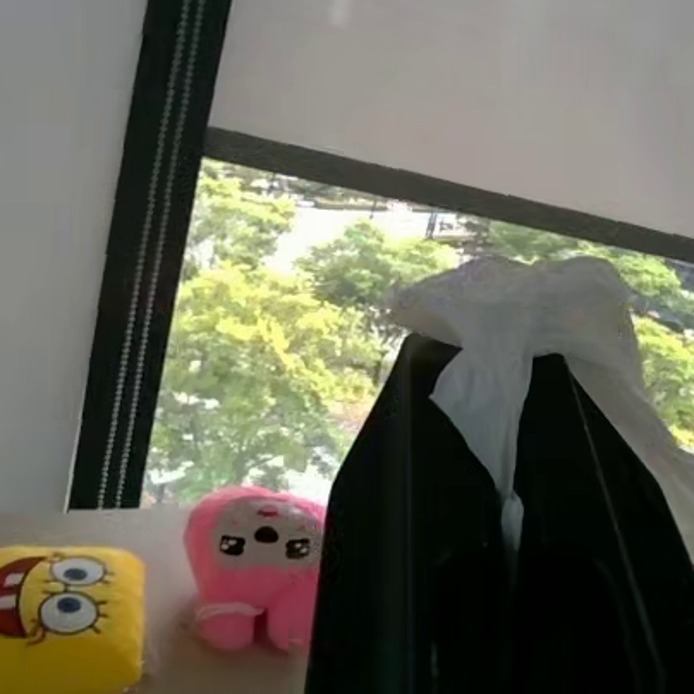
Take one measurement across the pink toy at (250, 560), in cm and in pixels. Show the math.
True span: about 9.7 cm
Edge pixels: (240, 648), (259, 486)
Apparent span = sqrt((259 - 240)^2 + (648 - 486)^2) = 163 px
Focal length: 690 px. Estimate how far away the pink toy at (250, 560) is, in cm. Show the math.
Distance from the camera = focal length * true span / apparent span = 690 * 9.7 / 163 = 41.1 cm
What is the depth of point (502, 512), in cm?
6.6
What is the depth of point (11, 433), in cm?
67.0
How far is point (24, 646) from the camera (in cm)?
30.8
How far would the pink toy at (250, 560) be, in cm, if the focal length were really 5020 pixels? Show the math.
Distance from the camera = focal length * true span / apparent span = 5020 * 9.7 / 163 = 298.7 cm
